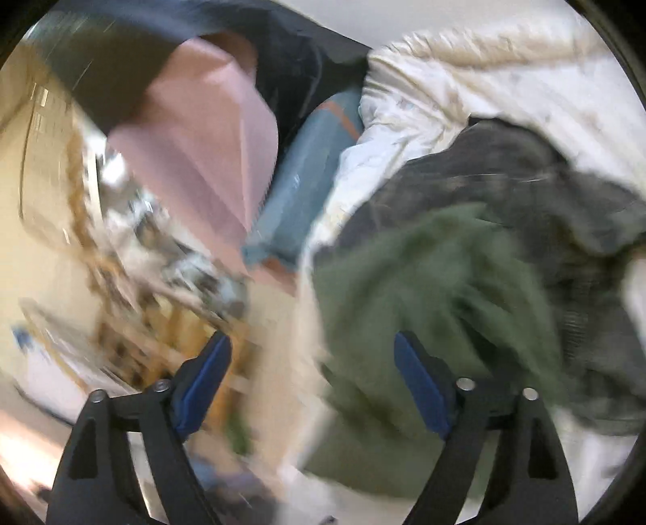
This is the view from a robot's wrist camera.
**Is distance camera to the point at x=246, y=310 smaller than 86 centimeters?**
No.

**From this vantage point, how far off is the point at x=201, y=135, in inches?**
18.6 inches.

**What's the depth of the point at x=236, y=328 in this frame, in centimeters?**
157.3 centimeters.

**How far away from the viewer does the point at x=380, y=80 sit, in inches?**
23.9 inches.

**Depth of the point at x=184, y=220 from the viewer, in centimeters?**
60.9 centimeters.

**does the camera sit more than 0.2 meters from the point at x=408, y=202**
Yes.

